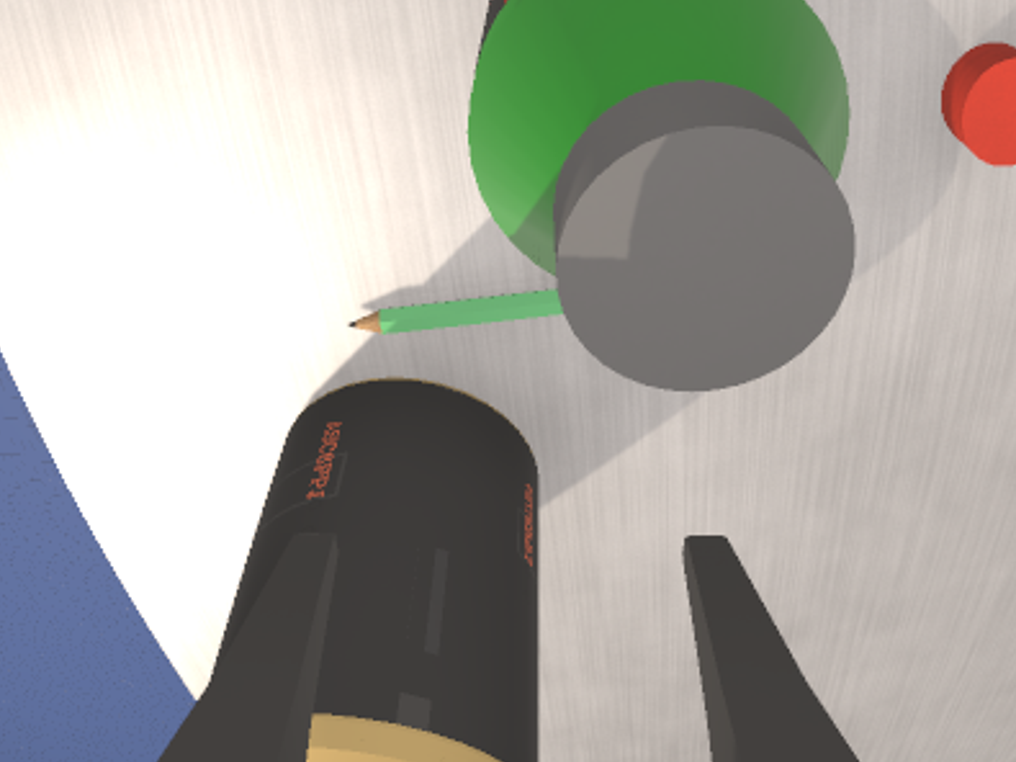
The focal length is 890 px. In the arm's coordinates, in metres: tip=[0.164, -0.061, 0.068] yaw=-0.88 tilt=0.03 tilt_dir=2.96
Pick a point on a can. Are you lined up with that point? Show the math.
Can: at (412, 626)
Where the gripper would land: (519, 255)
Error right in the picture ≈ -0.020 m
Error up in the picture ≈ -0.037 m
Picture right, in the arm's axes = (cos(yaw), sin(yaw)) = (cos(-0.88), sin(-0.88)) = (0.637, -0.771)
Picture up, in the arm's axes = (-sin(yaw), cos(yaw)) = (0.771, 0.637)
Move = error right * picture right + error up * picture up = -0.020 * (0.637, -0.771) + (-0.037) * (0.771, 0.637) = (-0.041, -0.008) m
Target = tip + move = (0.164, -0.061) + (-0.041, -0.008) = (0.123, -0.069) m
Length of the move = sqrt((-0.041)^2 + (-0.008)^2) = 0.042 m
Lined up (within 0.02 m)? 0.042 >= 0.02, so no
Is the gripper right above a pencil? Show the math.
Pencil: at (461, 312)
Where the gripper would land: (519, 255)
Error right in the picture ≈ -0.014 m
Error up in the picture ≈ -0.013 m
Picture right, in the arm's axes = (cos(yaw), sin(yaw)) = (cos(-0.88), sin(-0.88)) = (0.637, -0.771)
Picture up, in the arm's axes = (-sin(yaw), cos(yaw)) = (0.771, 0.637)
Move = error right * picture right + error up * picture up = -0.014 * (0.637, -0.771) + (-0.013) * (0.771, 0.637) = (-0.019, 0.003) m
Target = tip + move = (0.164, -0.061) + (-0.019, 0.003) = (0.145, -0.058) m
Length of the move = sqrt((-0.019)^2 + 0.003^2) = 0.019 m
Lined up (within 0.02 m)? 0.019 < 0.02, so yes
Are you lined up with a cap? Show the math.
Cap: at (999, 104)
Where the gripper would land: (519, 255)
Error right in the picture ≈ 0.108 m
Error up in the picture ≈ 0.049 m
Picture right, in the arm's axes = (cos(yaw), sin(yaw)) = (cos(-0.88), sin(-0.88)) = (0.637, -0.771)
Picture up, in the arm's axes = (-sin(yaw), cos(yaw)) = (0.771, 0.637)
Move = error right * picture right + error up * picture up = 0.108 * (0.637, -0.771) + 0.049 * (0.771, 0.637) = (0.107, -0.052) m
Target = tip + move = (0.164, -0.061) + (0.107, -0.052) = (0.271, -0.113) m
Length of the move = sqrt(0.107^2 + (-0.052)^2) = 0.119 m
Lined up (within 0.02 m)? 0.119 >= 0.02, so no
